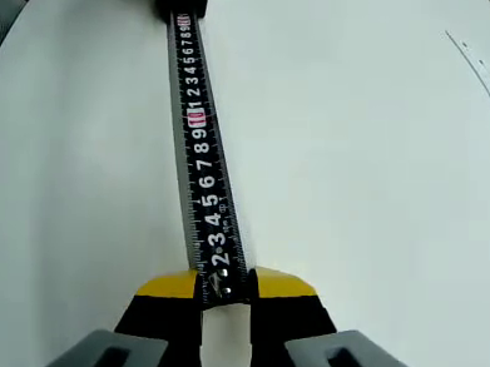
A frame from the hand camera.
1. gripper aperture needed for the tape measure?
2.2 cm
